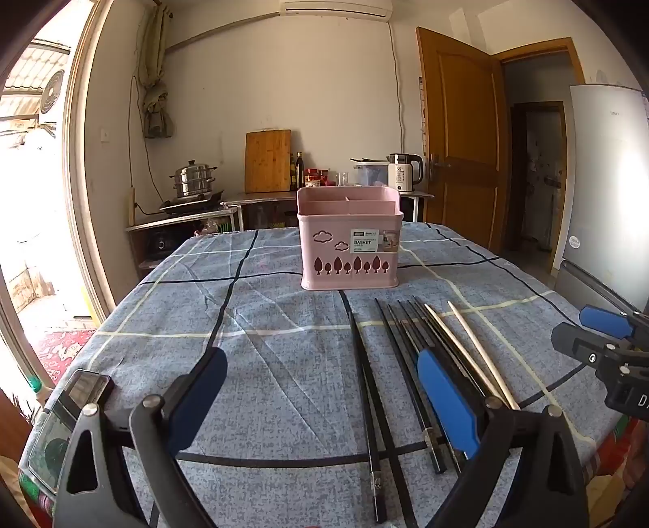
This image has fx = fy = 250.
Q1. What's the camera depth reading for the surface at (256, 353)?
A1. roughly 0.8 feet

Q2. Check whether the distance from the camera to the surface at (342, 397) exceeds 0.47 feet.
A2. yes

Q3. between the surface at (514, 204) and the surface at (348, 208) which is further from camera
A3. the surface at (514, 204)

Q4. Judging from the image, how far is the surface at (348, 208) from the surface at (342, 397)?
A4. roughly 0.9 feet

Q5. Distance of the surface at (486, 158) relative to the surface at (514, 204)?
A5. roughly 5.4 feet

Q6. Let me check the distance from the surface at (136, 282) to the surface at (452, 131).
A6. roughly 7.3 feet

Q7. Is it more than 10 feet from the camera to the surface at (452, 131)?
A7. no

